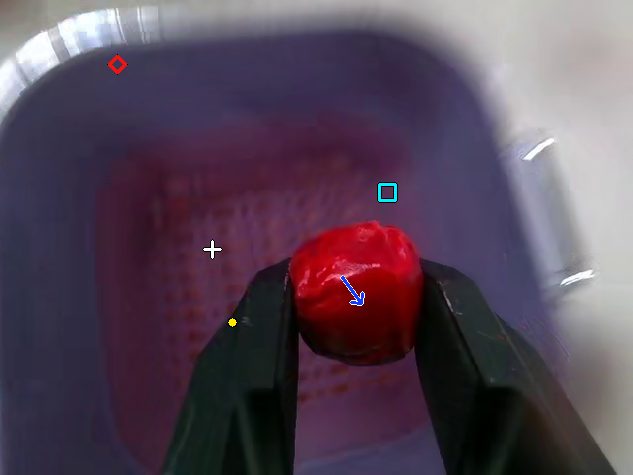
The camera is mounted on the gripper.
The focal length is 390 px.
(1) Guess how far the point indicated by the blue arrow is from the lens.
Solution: 7.3 cm.
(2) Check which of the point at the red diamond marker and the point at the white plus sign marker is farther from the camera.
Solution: The point at the white plus sign marker.
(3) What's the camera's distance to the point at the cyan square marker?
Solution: 16.5 cm.
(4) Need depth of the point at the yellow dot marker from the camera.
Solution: 6.8 cm.
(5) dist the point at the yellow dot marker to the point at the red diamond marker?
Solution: 8.4 cm.
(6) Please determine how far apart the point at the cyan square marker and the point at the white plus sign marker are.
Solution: 7.8 cm.
